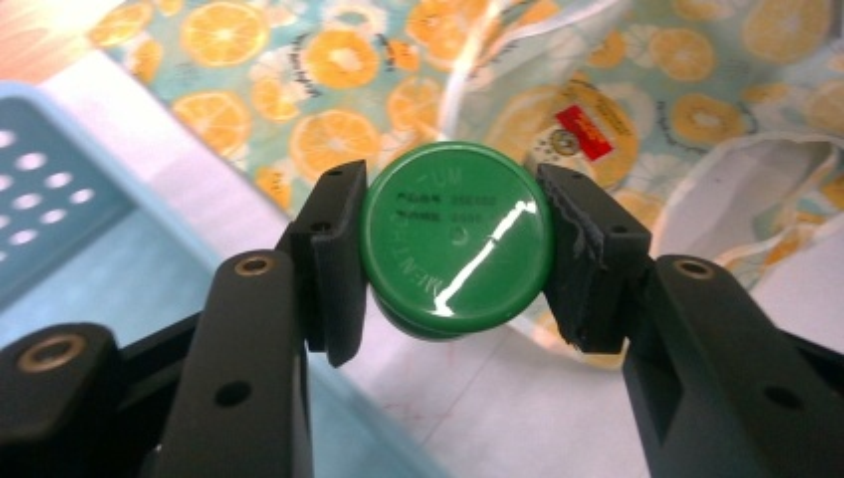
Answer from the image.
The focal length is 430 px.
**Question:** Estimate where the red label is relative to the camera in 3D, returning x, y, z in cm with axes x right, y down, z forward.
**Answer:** (9.3, -6.1, 25.1)

